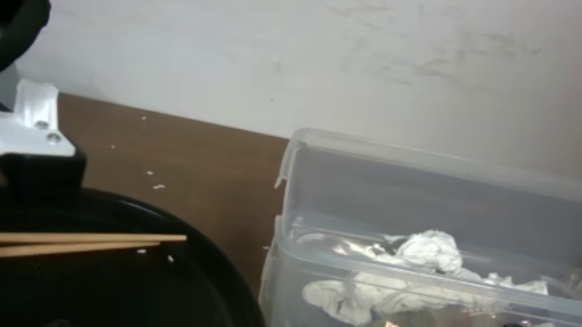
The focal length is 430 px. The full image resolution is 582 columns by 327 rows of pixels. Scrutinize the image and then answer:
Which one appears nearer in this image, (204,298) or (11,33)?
(11,33)

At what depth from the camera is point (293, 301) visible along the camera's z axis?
0.866 feet

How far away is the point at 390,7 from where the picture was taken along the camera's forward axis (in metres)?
0.543

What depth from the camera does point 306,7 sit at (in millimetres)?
555

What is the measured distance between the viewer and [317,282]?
25.4cm

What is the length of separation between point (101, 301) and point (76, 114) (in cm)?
36.0

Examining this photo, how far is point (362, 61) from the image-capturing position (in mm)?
576

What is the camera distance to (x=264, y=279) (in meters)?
0.334

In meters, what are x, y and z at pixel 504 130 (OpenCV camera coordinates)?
(0.291, -0.044, 0.594)

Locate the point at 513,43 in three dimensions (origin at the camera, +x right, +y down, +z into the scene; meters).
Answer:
(0.275, -0.149, 0.543)

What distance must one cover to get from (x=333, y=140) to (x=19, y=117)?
9.52 inches

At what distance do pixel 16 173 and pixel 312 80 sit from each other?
41.1 centimetres

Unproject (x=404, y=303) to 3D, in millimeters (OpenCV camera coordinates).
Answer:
(67, 83, 253)

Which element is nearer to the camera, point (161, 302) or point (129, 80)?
point (161, 302)

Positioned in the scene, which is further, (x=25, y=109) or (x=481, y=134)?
(x=481, y=134)

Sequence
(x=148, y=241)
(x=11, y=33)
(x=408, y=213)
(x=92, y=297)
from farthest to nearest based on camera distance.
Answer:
(x=408, y=213) > (x=148, y=241) > (x=92, y=297) > (x=11, y=33)

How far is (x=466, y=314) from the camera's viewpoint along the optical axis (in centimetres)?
25.2

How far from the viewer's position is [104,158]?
49.2 cm

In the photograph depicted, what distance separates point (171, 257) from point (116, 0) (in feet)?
1.291

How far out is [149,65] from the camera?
2.006 feet

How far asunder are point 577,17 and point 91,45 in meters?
0.626

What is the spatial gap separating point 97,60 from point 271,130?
0.872ft

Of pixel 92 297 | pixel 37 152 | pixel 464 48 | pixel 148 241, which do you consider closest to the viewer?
pixel 37 152
